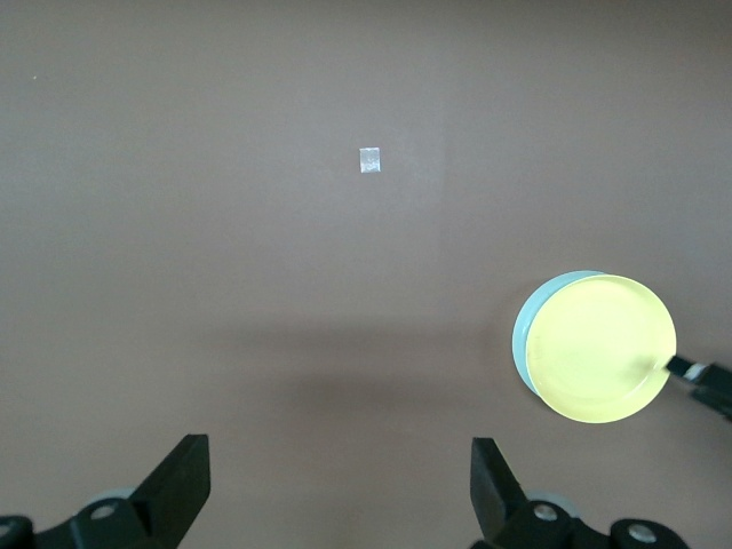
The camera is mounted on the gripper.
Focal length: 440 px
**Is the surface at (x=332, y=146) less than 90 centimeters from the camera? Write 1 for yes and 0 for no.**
1

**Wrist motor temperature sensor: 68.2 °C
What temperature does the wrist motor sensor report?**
68.2 °C

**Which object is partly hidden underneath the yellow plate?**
A light blue plate or dish

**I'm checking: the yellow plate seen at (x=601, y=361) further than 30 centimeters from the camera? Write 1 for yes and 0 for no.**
1

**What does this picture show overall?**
Seen from above, a yellow round plate overlaps a light blue one on a plain greyish surface, with a small shiny square patch further up, black gripper fingers at the bottom and another dark gripper tip at the right.

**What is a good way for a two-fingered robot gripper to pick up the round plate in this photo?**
Pinch it gently by the rim

